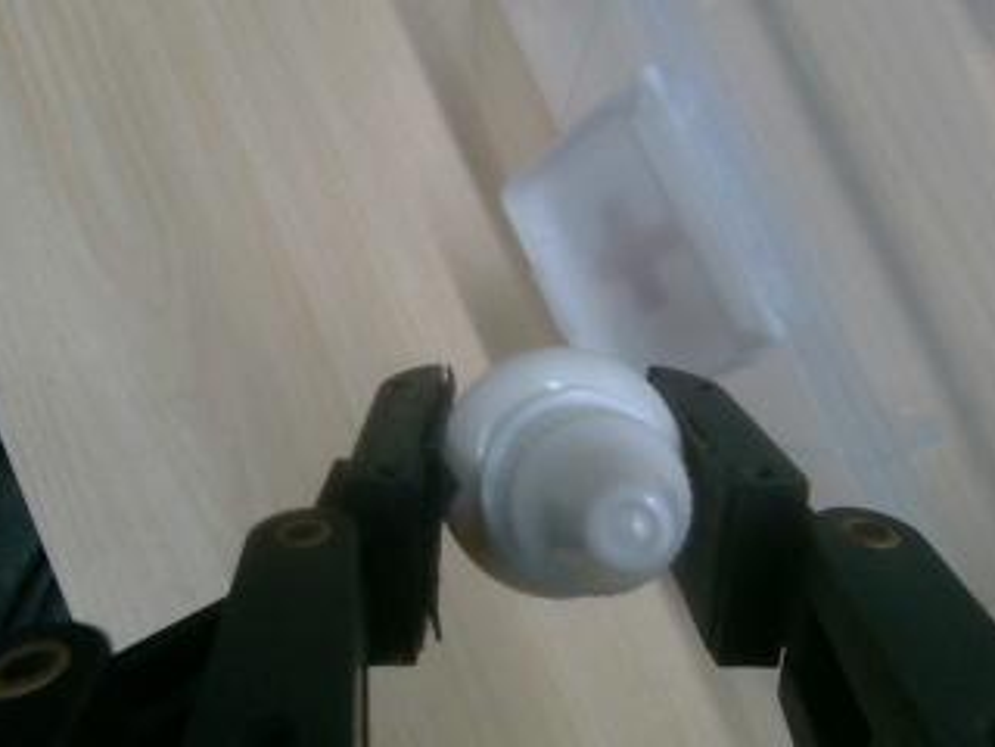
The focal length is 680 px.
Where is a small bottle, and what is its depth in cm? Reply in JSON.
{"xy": [570, 508], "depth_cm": 7.0}
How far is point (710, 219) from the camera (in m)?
0.136
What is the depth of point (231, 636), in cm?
5.5
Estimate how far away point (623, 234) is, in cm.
16.7
